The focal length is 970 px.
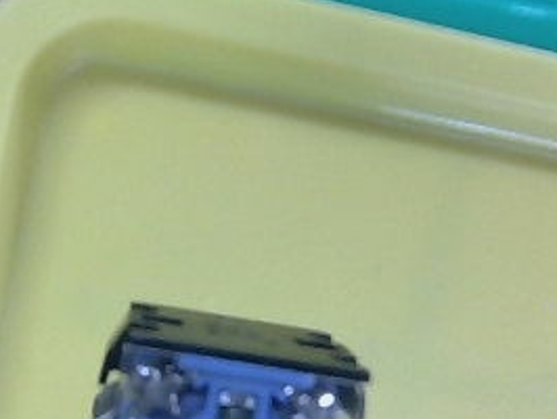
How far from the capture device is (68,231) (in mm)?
250

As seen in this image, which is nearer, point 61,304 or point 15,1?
point 15,1

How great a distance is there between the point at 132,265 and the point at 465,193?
96 millimetres

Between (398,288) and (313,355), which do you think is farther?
(398,288)

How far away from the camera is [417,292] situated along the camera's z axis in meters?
0.281

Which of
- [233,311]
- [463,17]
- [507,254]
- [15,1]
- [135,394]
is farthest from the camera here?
[507,254]

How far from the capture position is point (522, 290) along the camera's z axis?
0.291 meters

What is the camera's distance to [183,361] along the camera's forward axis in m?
0.141

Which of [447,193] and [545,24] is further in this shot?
[447,193]

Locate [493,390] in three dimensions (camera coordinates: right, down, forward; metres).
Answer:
(0.062, 0.053, 0.293)

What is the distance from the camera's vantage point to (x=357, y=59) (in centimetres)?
23.5

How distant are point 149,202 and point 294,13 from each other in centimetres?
6.3

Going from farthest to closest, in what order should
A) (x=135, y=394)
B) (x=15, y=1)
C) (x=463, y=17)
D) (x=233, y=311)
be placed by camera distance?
(x=233, y=311)
(x=463, y=17)
(x=15, y=1)
(x=135, y=394)

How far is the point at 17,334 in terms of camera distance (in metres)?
0.250

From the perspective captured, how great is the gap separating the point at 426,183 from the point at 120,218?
0.086 metres

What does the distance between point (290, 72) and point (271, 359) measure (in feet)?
0.371

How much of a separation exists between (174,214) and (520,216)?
0.327 ft

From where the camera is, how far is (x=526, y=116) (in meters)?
0.259

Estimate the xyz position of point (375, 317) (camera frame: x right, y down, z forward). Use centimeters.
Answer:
(2.7, 3.0, 27.9)

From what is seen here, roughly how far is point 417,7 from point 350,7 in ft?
0.061

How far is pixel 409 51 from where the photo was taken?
0.238 meters

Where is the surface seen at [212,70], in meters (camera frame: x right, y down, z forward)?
(-0.017, -0.035, 0.243)

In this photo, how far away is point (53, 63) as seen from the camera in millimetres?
225
